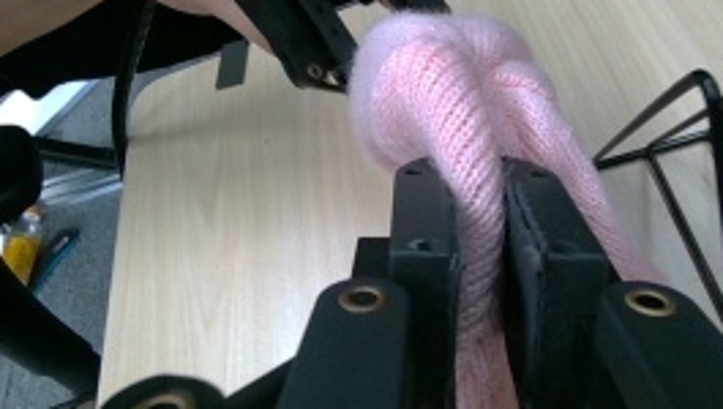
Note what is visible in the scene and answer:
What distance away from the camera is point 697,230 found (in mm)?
272

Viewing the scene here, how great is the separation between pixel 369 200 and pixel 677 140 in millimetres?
170

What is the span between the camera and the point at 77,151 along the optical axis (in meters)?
1.358

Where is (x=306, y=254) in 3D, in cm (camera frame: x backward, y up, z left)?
(-34.3, -2.8, 3.0)

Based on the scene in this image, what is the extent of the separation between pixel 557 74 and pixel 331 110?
0.477 feet

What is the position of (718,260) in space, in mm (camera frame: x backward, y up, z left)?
(-262, -26, -165)

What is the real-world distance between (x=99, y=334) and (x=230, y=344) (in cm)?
102.4

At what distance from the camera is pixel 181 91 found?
1.479 feet

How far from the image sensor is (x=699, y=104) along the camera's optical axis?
300mm

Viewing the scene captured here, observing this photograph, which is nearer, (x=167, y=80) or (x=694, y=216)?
(x=694, y=216)

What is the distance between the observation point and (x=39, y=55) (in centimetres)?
127.7

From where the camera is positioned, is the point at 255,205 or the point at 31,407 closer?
the point at 255,205

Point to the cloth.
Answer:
(448, 80)

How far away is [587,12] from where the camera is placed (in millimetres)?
355

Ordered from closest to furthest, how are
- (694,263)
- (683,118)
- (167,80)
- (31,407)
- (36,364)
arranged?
(694,263)
(683,118)
(167,80)
(36,364)
(31,407)

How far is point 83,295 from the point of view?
1297mm

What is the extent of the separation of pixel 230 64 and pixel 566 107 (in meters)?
0.249

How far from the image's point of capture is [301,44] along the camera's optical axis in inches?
9.00
